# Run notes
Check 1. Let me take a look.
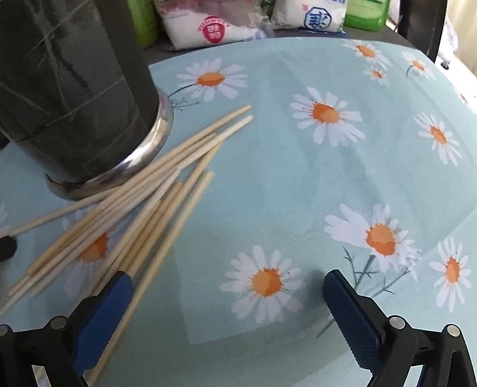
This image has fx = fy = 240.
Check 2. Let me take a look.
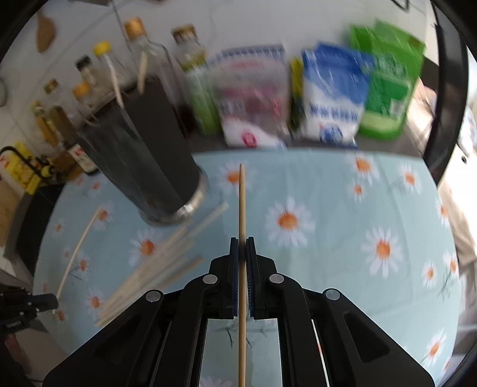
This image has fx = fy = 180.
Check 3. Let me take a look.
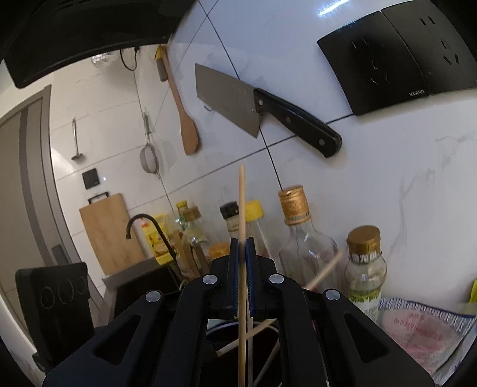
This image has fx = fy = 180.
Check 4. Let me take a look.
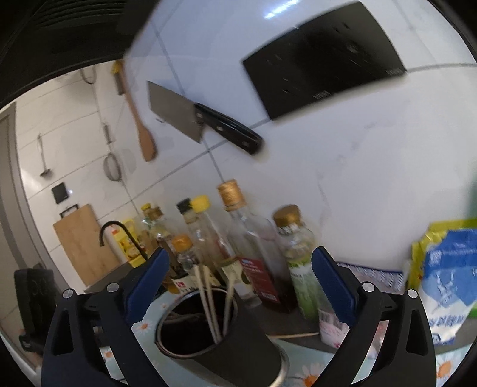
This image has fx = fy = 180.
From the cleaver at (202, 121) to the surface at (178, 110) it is 2.7 in.
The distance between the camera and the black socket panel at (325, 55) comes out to 5.0 in.
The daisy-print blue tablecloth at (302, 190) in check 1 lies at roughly 5.4 in from the camera.
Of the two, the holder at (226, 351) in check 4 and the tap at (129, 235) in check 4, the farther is the tap.
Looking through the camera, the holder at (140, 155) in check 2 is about 5.9 in away.
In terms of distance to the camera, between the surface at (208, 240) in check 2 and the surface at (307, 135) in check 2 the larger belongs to the surface at (307, 135) in check 2.
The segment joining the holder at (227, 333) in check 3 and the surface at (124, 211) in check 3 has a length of 33.5 in.
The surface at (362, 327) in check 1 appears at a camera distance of 2.7 in.
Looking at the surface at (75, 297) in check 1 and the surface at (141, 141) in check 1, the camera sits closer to the surface at (75, 297) in check 1.
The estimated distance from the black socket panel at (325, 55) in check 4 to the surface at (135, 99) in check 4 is 19.0 in.
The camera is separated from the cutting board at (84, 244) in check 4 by 25.9 in.
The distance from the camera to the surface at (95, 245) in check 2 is 9.1 in.
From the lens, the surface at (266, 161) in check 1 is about 5.8 in away.
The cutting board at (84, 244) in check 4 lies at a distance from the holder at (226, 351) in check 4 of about 37.1 in.
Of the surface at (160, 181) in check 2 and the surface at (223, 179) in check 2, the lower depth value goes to the surface at (160, 181) in check 2.
